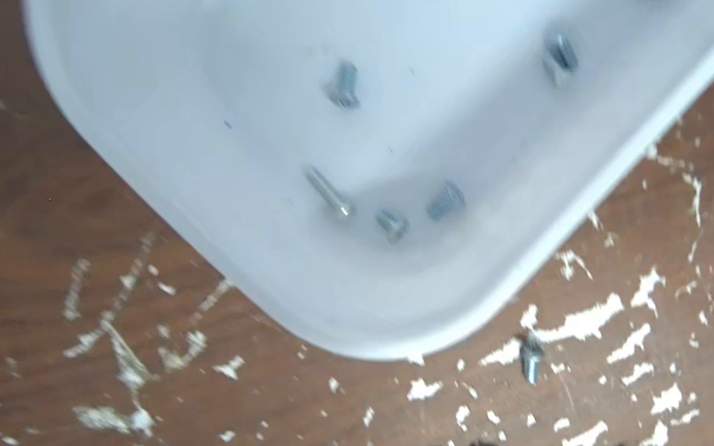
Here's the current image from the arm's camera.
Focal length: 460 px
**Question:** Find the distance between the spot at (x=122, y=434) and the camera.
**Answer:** around 23 cm

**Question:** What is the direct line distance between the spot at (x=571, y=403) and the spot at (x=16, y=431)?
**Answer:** around 24 cm

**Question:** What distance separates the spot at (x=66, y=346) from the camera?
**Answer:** around 23 cm

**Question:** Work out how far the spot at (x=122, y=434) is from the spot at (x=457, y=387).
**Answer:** around 15 cm

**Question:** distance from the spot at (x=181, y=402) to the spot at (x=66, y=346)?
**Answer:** around 5 cm

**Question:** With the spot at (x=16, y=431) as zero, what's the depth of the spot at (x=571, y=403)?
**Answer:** around -4 cm

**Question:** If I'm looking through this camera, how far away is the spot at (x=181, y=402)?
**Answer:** around 22 cm

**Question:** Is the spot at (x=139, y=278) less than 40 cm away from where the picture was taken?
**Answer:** yes

